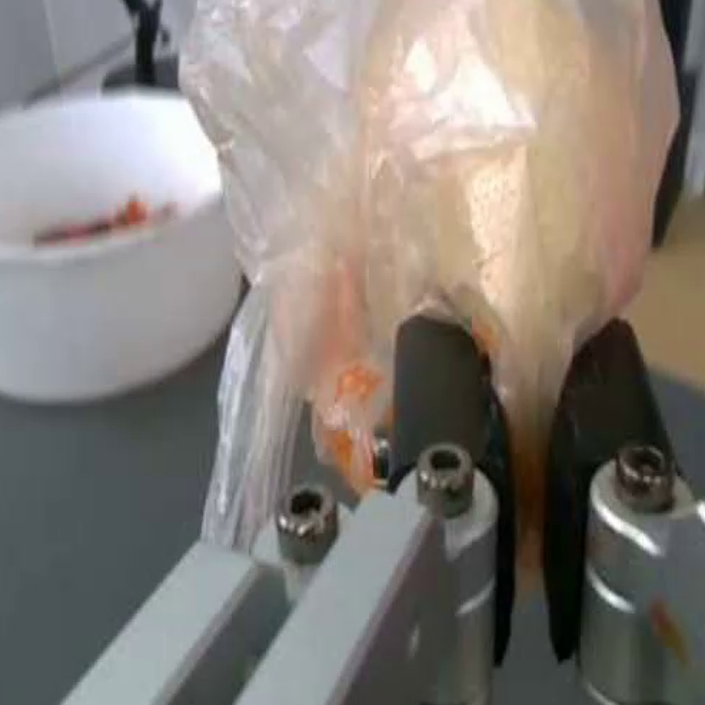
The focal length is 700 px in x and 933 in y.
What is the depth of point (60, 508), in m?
0.379
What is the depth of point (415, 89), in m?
0.115
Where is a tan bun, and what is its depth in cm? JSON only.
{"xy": [439, 106], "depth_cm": 11.3}
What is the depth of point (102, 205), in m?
0.564
